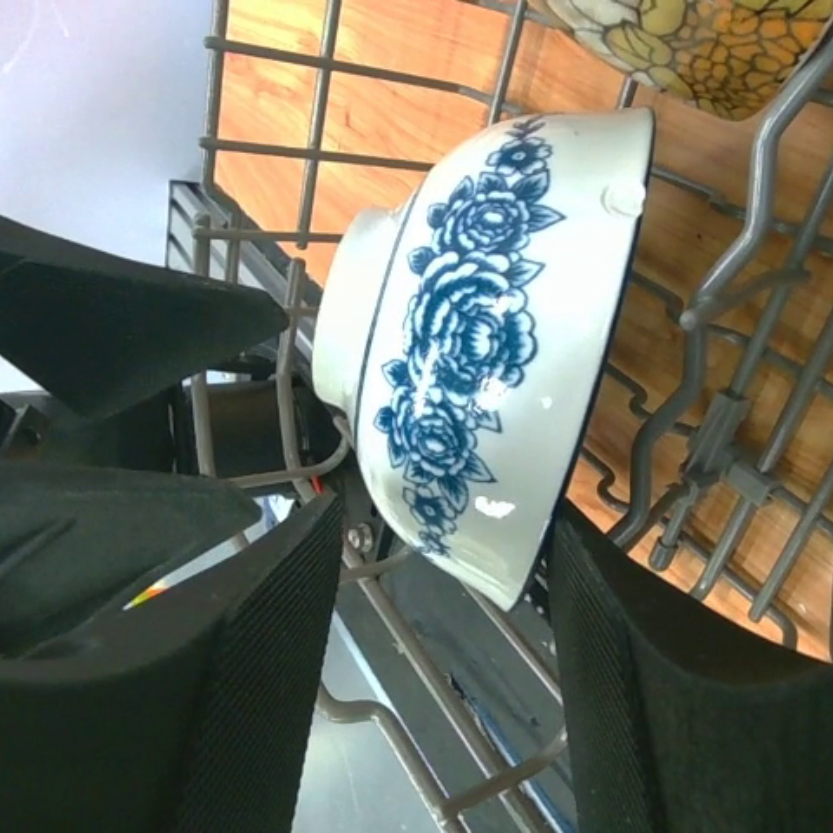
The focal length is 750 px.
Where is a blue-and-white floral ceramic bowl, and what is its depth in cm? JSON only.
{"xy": [476, 276], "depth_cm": 12.1}
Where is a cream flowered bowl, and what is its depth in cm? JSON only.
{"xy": [715, 51], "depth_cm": 11.1}
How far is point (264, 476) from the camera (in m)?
0.366
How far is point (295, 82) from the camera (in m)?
0.405
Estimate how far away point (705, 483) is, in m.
0.196
